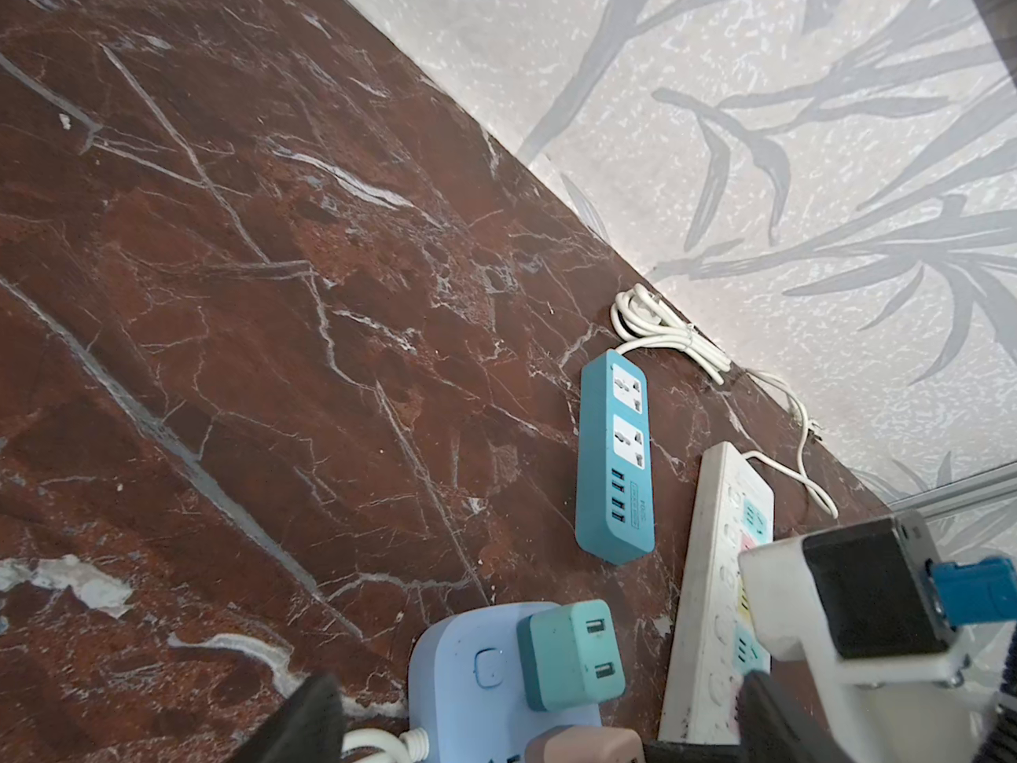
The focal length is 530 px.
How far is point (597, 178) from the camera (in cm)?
58.9
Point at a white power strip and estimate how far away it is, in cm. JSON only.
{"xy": [713, 654], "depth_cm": 37.0}
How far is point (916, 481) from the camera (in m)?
0.85
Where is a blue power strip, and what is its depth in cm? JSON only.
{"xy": [614, 485], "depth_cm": 38.0}
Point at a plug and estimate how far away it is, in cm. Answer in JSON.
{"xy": [567, 638], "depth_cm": 24.6}
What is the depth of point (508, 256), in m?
0.46
